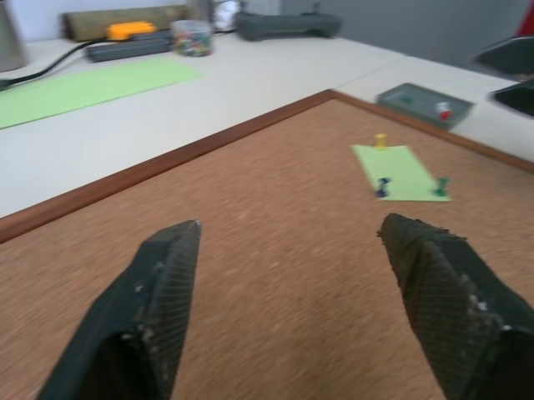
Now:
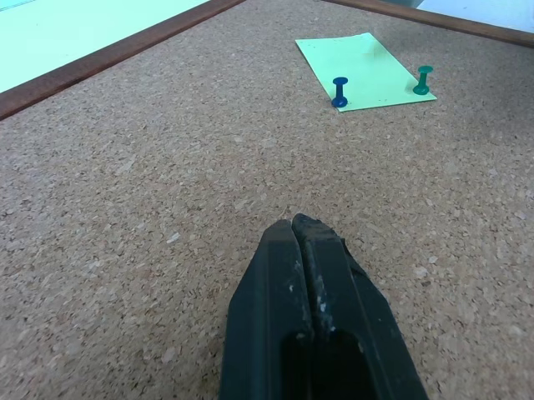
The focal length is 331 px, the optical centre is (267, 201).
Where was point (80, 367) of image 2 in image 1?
[226, 325]
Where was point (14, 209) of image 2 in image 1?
hidden
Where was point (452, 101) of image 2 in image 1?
[461, 203]
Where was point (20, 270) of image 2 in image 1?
hidden
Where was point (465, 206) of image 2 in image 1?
hidden
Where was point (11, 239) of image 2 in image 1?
hidden
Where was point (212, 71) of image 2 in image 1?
[293, 158]
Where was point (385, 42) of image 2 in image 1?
[417, 153]
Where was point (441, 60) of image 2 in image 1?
[458, 172]
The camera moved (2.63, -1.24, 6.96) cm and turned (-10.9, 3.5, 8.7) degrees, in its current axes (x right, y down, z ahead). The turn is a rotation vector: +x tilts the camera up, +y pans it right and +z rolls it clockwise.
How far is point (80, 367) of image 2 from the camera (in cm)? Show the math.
In image 1: (226, 325)
Lens distortion: small
Without the rotation = (226, 325) rotated by (10.9, -3.5, -8.7) degrees = (222, 264)
Disparity in x = 222 - 80 = 142 px
Pixels from centre = 222 - 267 = -45 px
Depth = (focal length * move right - pixels from centre * move ahead) / disparity = (331 * 2.63 - (-45) * 6.96) / 142 = (870.53 - (-313.2)) / 142 = 1183.73 / 142 = 8.3 cm
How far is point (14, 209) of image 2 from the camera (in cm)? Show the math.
In image 1: hidden, so can't triangulate
Estimated depth: about 11.2 cm
